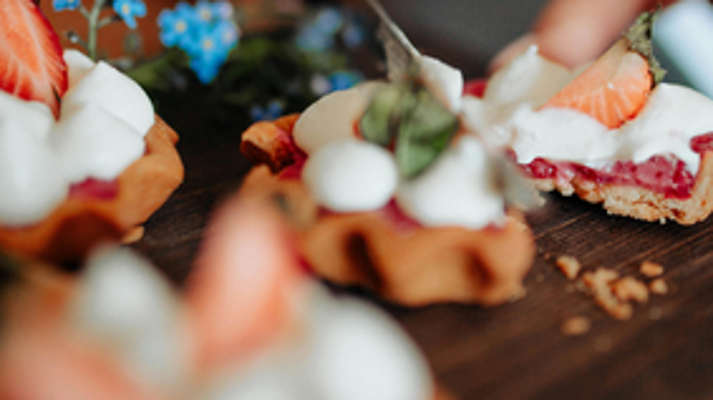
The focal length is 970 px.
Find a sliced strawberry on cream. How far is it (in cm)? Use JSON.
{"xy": [8, 36], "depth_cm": 23.8}
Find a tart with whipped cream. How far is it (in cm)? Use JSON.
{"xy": [394, 192], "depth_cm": 21.7}
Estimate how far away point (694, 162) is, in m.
0.248
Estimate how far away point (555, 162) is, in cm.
25.5
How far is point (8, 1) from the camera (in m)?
0.239
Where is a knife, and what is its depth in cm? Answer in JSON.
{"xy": [411, 64], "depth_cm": 24.9}
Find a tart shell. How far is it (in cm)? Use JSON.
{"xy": [391, 240], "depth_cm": 21.0}
